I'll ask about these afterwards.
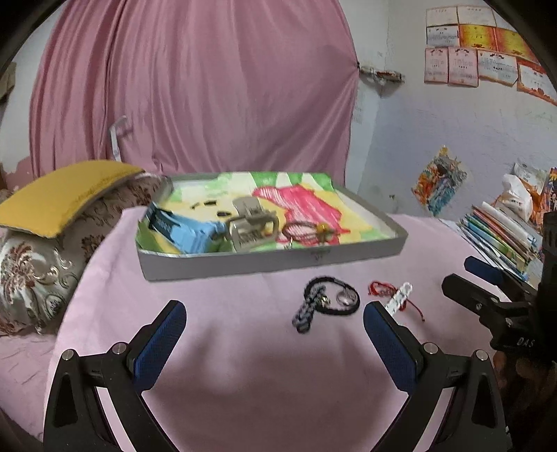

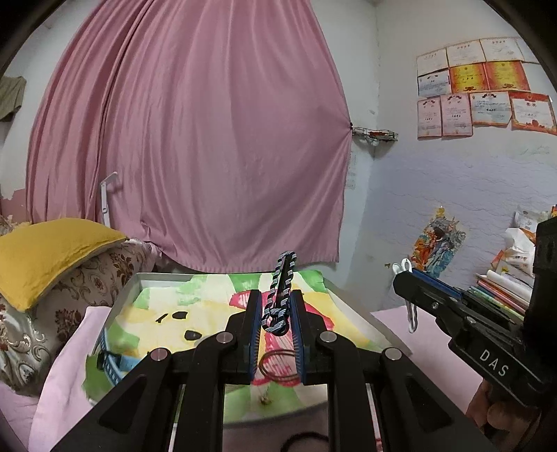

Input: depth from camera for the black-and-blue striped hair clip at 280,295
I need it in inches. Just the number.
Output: 4.8
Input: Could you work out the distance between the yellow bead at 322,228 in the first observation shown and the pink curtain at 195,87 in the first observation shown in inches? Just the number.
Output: 47.6
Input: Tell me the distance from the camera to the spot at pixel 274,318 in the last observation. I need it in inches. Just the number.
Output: 4.4
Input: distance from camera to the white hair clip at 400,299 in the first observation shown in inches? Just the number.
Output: 7.9
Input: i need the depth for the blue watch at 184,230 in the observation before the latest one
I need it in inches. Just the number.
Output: 7.0
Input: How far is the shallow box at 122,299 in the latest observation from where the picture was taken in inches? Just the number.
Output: 9.1
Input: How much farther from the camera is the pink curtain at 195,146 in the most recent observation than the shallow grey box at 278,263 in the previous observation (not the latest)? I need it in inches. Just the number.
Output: 33.6
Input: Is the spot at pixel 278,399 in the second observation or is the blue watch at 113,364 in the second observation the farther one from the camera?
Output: spot at pixel 278,399 in the second observation
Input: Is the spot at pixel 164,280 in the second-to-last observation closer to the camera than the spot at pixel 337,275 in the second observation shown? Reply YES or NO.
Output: YES.
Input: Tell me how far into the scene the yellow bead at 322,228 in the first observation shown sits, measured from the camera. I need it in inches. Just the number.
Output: 10.8
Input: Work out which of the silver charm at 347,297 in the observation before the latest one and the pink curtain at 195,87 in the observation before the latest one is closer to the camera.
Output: silver charm
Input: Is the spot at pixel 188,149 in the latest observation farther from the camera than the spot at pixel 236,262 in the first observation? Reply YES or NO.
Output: YES.
